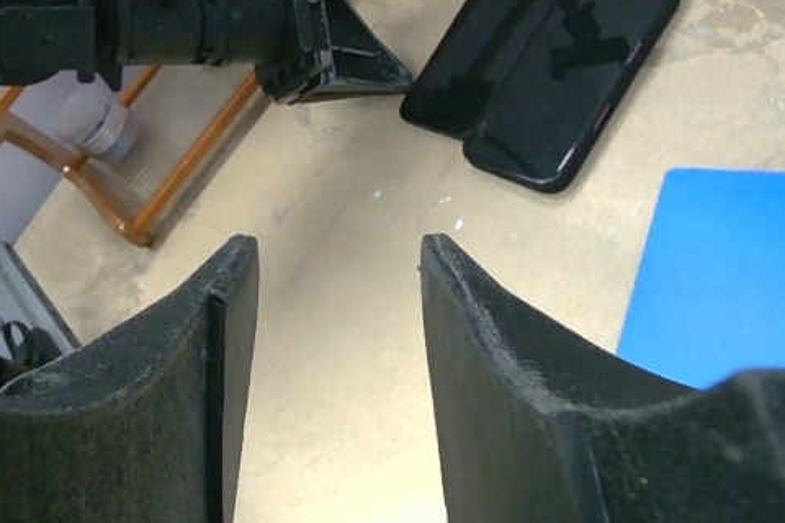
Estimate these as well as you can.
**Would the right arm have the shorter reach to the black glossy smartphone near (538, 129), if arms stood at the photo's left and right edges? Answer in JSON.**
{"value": "yes"}

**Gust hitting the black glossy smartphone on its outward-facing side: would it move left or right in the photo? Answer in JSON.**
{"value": "left"}

